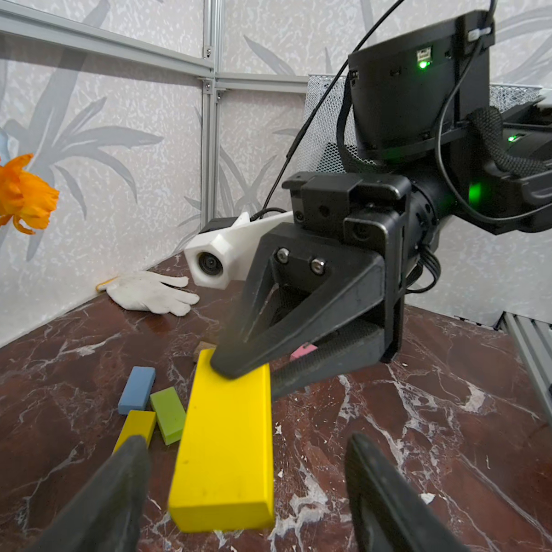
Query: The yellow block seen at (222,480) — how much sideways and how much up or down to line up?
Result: left: 0.3 inches / down: 0.1 inches
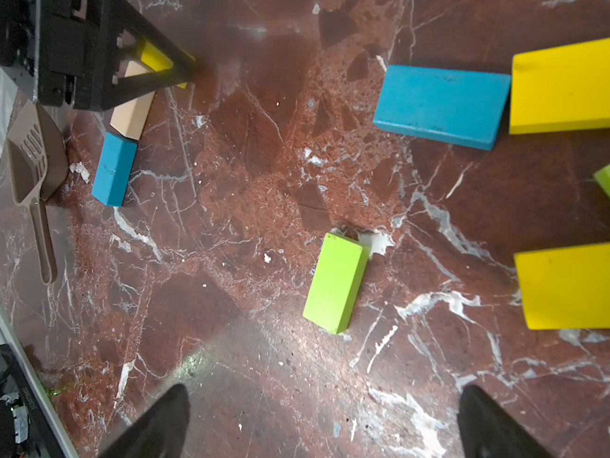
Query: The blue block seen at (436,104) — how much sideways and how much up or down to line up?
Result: right: 2.2 inches / up: 2.6 inches
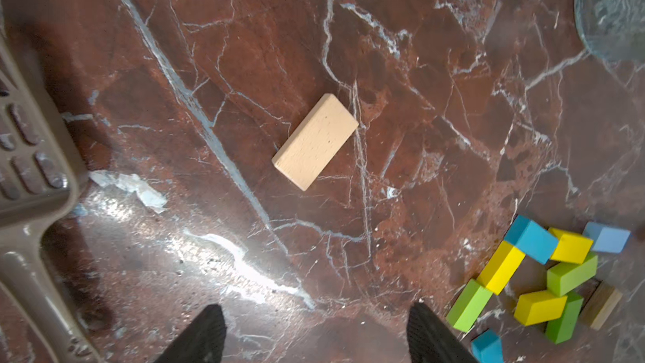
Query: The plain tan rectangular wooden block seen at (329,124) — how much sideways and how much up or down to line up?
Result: right: 0.4 inches / up: 1.3 inches
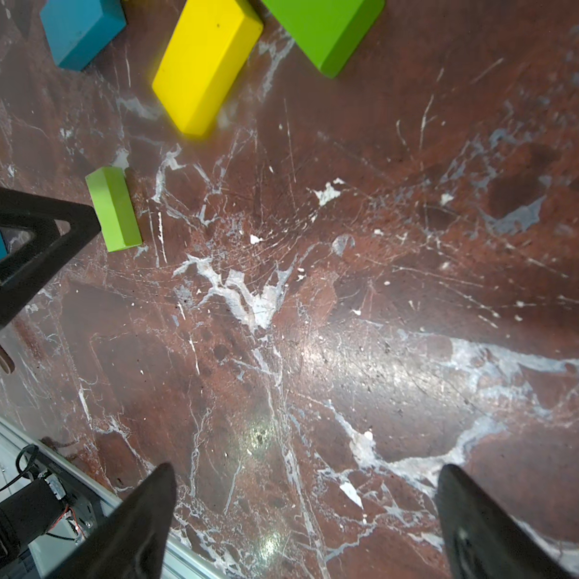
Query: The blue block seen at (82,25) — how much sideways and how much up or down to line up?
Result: left: 5.1 inches / up: 5.2 inches
